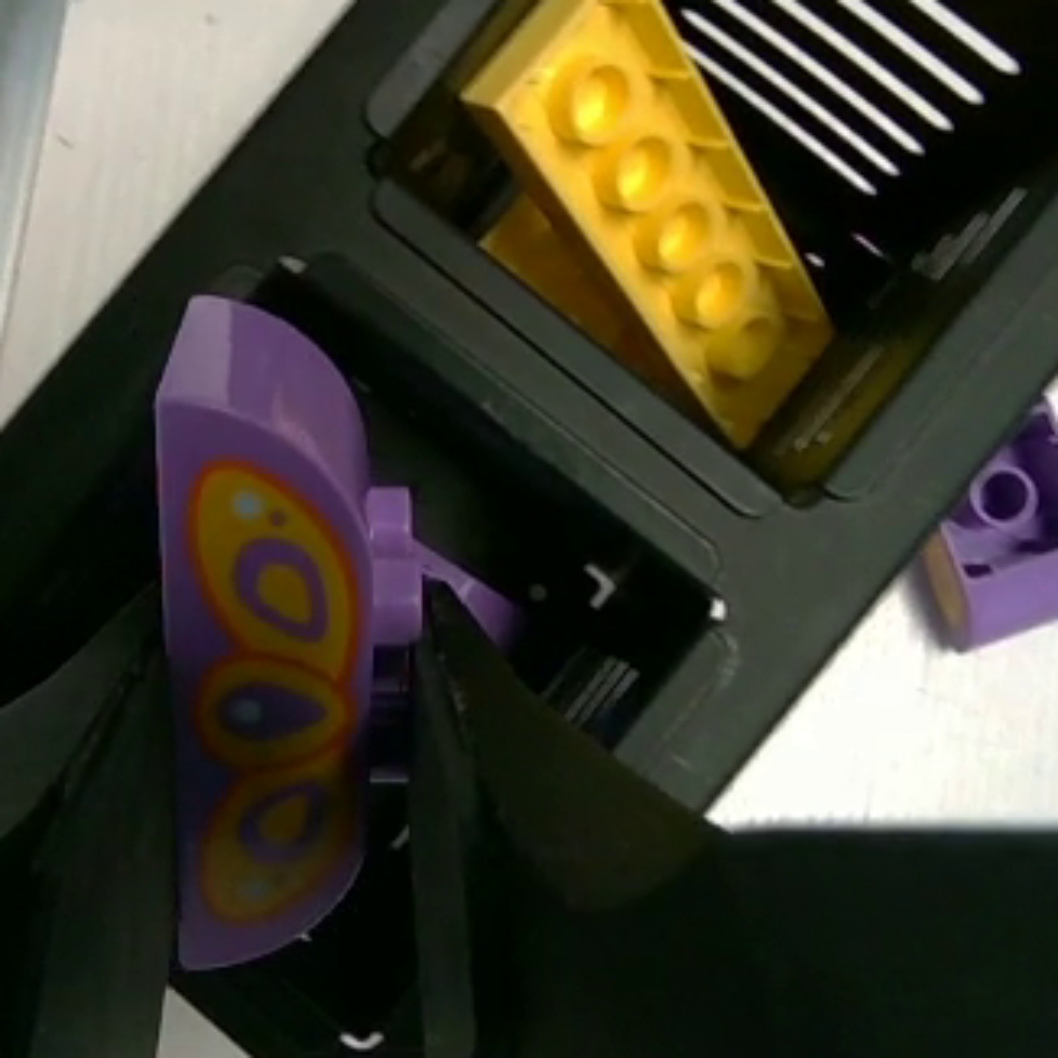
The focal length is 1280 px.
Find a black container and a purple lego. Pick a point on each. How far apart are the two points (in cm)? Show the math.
Black container: pixel (1023, 115), depth ≈ 19.0 cm
Purple lego: pixel (1017, 559), depth ≈ 27.1 cm
Difference across the image ≈ 8.4 cm
Depth difference = 27.1 - 19.0 = 8.1 cm
Straight-line distance = √(difference across the image² + depth difference²) = √(8.4² + 8.1²) = 11.7 cm
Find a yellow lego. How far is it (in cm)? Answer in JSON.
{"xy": [592, 98], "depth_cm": 19.9}
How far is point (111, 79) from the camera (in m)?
0.31
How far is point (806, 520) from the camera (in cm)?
16.6
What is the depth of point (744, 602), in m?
0.17
